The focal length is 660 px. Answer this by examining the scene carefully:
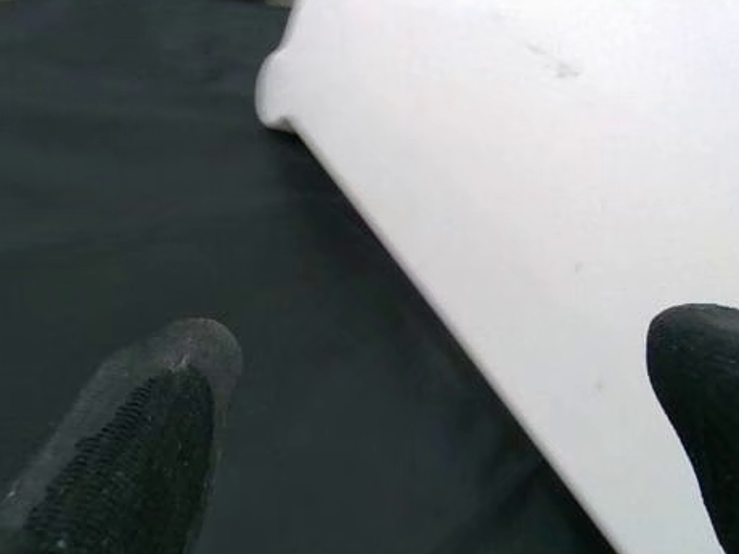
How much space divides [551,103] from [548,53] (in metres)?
0.02

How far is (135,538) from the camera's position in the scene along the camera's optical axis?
0.07 meters

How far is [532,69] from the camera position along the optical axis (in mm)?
311

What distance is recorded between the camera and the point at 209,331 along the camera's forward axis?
95 mm

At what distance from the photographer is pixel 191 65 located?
1.662 feet

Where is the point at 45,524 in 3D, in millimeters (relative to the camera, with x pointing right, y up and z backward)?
(-30, -23, -63)

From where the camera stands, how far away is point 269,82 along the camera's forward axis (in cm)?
48.4

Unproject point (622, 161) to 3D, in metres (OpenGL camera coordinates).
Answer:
(0.110, 0.050, -0.280)

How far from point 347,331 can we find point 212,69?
0.919 ft

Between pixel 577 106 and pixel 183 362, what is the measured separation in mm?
255

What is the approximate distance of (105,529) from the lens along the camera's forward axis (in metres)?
0.07

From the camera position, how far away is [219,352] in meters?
0.09

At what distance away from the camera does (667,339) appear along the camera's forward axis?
96mm

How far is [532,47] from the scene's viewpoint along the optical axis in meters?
0.31

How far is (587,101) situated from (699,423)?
23.3cm

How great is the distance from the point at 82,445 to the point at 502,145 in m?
0.28

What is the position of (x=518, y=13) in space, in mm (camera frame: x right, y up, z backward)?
(73, 128, -315)
